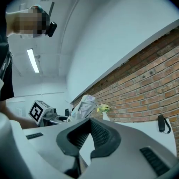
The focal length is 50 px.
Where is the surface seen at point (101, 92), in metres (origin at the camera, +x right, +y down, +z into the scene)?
(0.198, 0.055, 0.851)

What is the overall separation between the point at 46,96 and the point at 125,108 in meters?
2.978

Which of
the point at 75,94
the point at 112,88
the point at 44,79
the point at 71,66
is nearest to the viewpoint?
the point at 112,88

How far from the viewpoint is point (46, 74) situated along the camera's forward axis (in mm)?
2297

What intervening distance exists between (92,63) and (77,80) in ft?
2.299

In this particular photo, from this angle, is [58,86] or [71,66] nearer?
[71,66]

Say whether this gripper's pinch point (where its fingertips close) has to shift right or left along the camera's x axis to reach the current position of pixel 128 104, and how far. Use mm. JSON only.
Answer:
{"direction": "right", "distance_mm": 439}

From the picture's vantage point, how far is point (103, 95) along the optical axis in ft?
2.681

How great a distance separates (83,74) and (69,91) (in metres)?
1.453

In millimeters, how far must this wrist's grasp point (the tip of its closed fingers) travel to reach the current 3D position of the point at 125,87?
584

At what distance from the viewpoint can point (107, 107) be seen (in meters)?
0.689

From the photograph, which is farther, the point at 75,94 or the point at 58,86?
the point at 58,86

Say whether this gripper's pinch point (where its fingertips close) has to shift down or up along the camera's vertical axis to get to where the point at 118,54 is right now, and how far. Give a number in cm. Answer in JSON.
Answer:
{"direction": "up", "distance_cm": 40.4}

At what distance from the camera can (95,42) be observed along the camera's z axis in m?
0.683

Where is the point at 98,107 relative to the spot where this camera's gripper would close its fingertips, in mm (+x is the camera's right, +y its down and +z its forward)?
(131, 197, 601)

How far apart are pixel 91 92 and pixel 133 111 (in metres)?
0.786

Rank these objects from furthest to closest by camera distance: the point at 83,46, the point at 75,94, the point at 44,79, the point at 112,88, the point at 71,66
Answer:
1. the point at 44,79
2. the point at 71,66
3. the point at 75,94
4. the point at 83,46
5. the point at 112,88

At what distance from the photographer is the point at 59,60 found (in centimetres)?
183.3

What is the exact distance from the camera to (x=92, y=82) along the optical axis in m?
0.819

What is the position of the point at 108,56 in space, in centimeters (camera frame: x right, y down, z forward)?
(21.7, -37.6, 52.1)

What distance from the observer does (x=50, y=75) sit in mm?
2473

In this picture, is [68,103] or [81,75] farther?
[68,103]

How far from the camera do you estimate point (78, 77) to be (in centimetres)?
129.5

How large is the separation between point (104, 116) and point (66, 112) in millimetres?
2113

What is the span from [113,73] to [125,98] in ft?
1.159

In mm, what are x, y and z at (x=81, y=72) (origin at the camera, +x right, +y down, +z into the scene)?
(-185, -379, 1145)

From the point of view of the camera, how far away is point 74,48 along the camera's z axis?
151.2 cm
